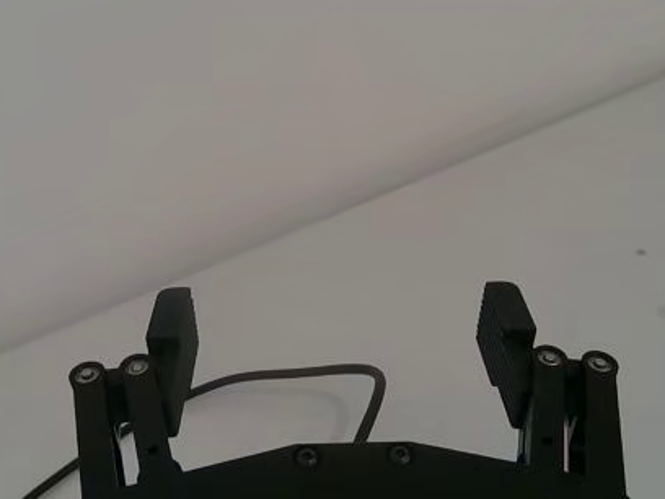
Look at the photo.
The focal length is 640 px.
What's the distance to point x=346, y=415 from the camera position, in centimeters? 38.4 cm
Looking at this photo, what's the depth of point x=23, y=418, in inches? 16.6 in
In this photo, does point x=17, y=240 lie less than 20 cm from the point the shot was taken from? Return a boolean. False
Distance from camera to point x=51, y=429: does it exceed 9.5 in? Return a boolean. True
